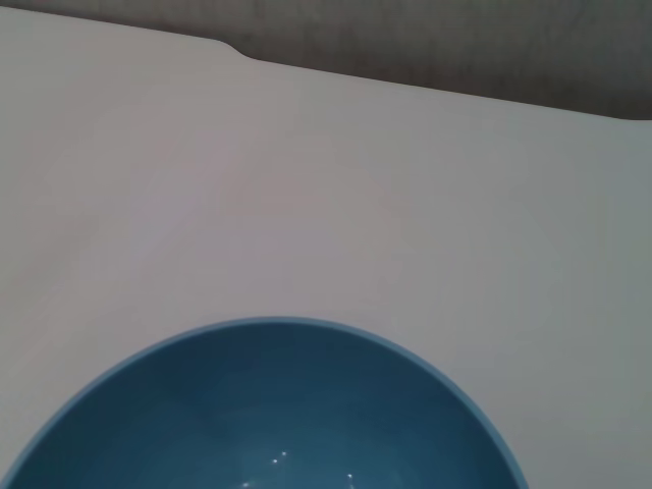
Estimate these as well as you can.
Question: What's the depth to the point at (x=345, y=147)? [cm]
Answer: roughly 43.7 cm

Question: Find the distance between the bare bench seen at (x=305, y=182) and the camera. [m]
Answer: roughly 0.409 m

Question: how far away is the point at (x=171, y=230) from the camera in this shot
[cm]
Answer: roughly 37.9 cm

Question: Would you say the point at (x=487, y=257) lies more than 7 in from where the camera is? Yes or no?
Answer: yes

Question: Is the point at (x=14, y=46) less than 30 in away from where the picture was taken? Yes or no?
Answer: yes

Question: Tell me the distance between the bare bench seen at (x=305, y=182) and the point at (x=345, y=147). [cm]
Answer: roughly 4.9 cm

